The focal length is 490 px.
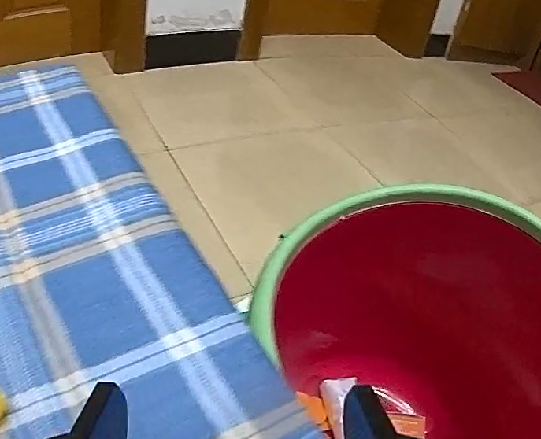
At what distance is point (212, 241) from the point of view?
1027 mm

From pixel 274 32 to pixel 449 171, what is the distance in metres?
0.987

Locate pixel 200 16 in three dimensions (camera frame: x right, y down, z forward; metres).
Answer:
(-0.226, -0.693, 1.526)

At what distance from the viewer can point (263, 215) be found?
3.668 feet

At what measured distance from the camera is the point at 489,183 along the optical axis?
143.7 cm

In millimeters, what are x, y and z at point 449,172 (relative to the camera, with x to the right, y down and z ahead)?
(554, -153, 1430)

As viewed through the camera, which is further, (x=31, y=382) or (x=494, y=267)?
(x=494, y=267)

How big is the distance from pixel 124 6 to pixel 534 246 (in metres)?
1.404

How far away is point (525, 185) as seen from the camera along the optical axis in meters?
1.494

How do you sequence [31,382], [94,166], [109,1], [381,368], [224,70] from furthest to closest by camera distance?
[224,70], [109,1], [381,368], [94,166], [31,382]

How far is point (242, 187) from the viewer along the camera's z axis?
1181mm

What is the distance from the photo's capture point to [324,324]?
40.7 cm

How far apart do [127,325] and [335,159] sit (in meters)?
1.202

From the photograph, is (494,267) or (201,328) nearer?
(201,328)

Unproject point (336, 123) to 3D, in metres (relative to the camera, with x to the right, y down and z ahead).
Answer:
(0.209, -0.306, 1.503)

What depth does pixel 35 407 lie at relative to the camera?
0.157m

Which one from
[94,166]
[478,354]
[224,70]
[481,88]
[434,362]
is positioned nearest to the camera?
[94,166]

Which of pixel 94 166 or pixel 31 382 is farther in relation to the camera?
pixel 94 166

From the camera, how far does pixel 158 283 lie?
0.690 ft

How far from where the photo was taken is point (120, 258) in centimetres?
21.6

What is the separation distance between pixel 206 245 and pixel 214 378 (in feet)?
2.761

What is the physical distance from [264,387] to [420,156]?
1.394 meters

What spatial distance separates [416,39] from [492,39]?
0.593 meters
